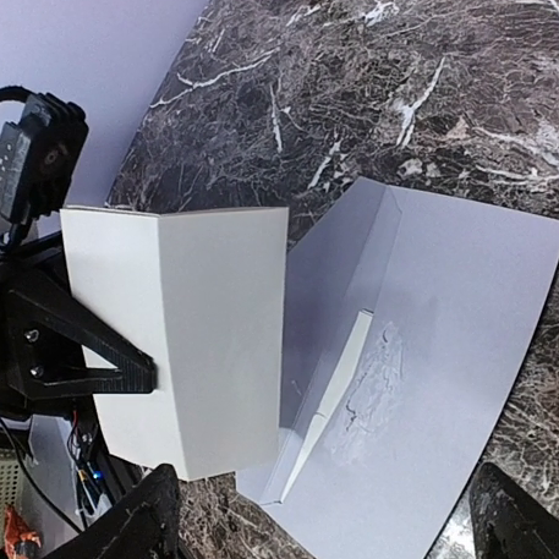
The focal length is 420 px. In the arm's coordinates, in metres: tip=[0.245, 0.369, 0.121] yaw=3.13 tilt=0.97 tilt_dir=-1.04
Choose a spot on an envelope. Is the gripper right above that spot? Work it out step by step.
Envelope: at (417, 290)
Spot straight below the gripper: (469, 449)
Error right in the picture ≈ -0.022 m
Error up in the picture ≈ 0.083 m
Picture right, in the arm's axes = (cos(yaw), sin(yaw)) = (cos(3.13), sin(3.13)) = (-1.000, 0.012)
Picture up, in the arm's axes = (-sin(yaw), cos(yaw)) = (-0.012, -1.000)
Move = error right · picture right + error up · picture up = -0.022 · (-1.000, 0.012) + 0.083 · (-0.012, -1.000) = (0.021, -0.083) m
New position = tip + move = (0.245, 0.369) + (0.021, -0.083) = (0.266, 0.286) m
Length of the move = √(0.021² + (-0.083)²) = 0.086 m
Lined up (within 0.02 m)? 0.086 ≥ 0.02, so no
